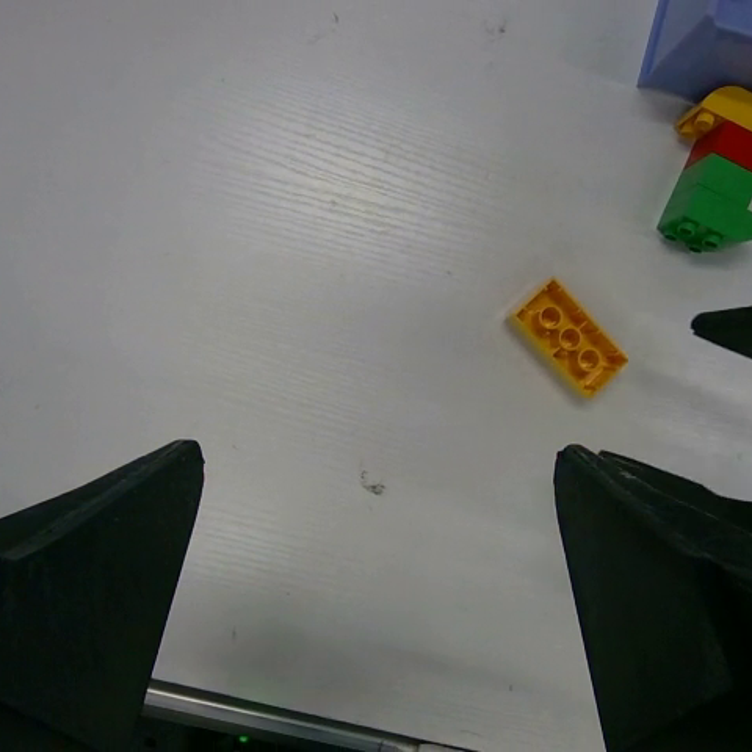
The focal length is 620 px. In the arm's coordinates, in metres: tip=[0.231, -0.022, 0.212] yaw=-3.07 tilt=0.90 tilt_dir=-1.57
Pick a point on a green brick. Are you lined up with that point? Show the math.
Green brick: at (701, 218)
Spot straight below the gripper: (356, 419)
Error right in the picture: about 0.183 m
Error up in the picture: about 0.110 m
Picture right, in the arm's axes = (cos(yaw), sin(yaw)) = (cos(-3.07), sin(-3.07)) = (-0.997, -0.072)
Picture up, in the arm's axes = (-sin(yaw), cos(yaw)) = (0.072, -0.997)
Move = error right * picture right + error up * picture up = 0.183 * (-0.997, -0.072) + 0.110 * (0.072, -0.997) = (-0.175, -0.123) m
Goal = tip + move = (0.231, -0.022) + (-0.175, -0.123) = (0.056, -0.145) m
Distance to move = sqrt((-0.175)^2 + (-0.123)^2) = 0.214 m
Lined up (within 0.02 m)? 0.214 >= 0.02, so no
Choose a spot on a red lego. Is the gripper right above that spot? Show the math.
Red lego: at (727, 140)
Spot straight below the gripper: (356, 419)
Error right in the picture: about 0.197 m
Error up in the picture: about 0.153 m
Picture right, in the arm's axes = (cos(yaw), sin(yaw)) = (cos(-3.07), sin(-3.07)) = (-0.997, -0.072)
Picture up, in the arm's axes = (-sin(yaw), cos(yaw)) = (0.072, -0.997)
Move = error right * picture right + error up * picture up = 0.197 * (-0.997, -0.072) + 0.153 * (0.072, -0.997) = (-0.185, -0.167) m
Goal = tip + move = (0.231, -0.022) + (-0.185, -0.167) = (0.046, -0.189) m
Distance to move = sqrt((-0.185)^2 + (-0.167)^2) = 0.249 m
Lined up (within 0.02 m)? 0.249 >= 0.02, so no
